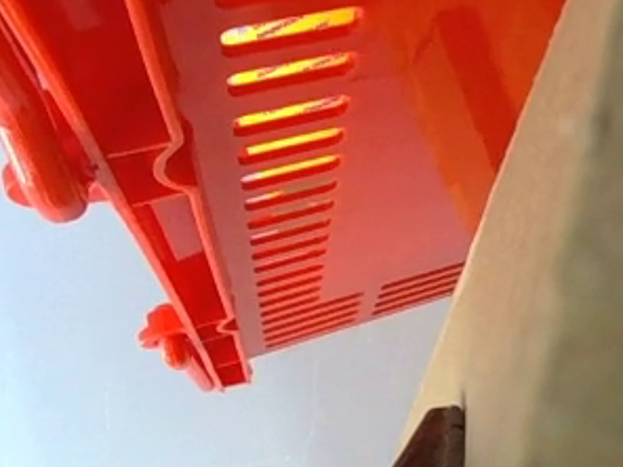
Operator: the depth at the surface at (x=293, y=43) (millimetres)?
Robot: Maybe 160 millimetres.
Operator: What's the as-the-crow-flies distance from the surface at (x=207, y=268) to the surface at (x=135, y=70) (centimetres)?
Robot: It's about 12.0 centimetres.
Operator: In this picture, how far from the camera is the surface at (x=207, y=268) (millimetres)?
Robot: Somewhere near 256 millimetres.
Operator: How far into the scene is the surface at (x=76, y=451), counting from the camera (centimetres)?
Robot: That's 77.7 centimetres.
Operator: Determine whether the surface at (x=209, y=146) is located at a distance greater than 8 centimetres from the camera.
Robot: yes
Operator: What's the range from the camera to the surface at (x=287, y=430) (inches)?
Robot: Depth: 30.7 inches.
